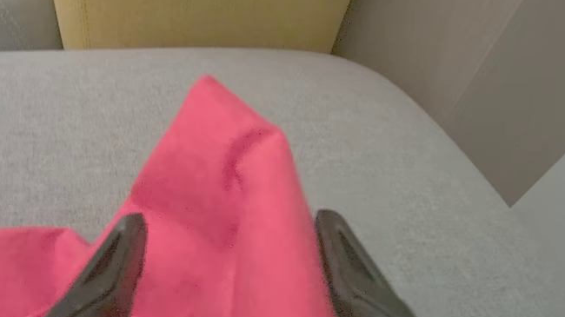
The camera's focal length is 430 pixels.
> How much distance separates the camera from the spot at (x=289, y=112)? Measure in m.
0.307 meters
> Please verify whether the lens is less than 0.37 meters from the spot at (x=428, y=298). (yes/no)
Yes
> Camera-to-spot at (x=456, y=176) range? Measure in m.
0.307 meters
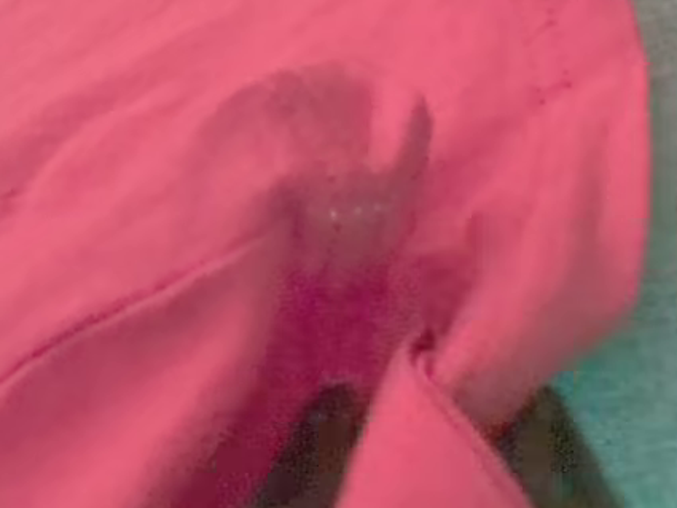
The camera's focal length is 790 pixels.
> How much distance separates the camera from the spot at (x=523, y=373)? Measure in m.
0.090 meters
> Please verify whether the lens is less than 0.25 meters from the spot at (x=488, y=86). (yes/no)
Yes
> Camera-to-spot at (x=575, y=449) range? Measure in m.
0.082 meters
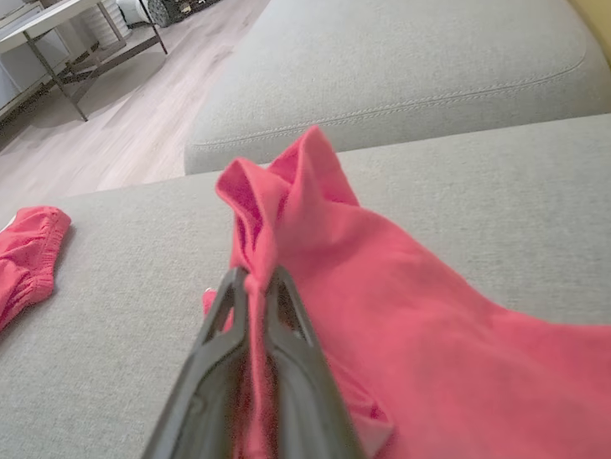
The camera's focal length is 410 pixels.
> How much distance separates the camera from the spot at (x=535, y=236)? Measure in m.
0.257 meters
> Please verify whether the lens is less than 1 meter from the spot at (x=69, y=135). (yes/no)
No
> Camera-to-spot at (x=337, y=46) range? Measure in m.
0.615 meters
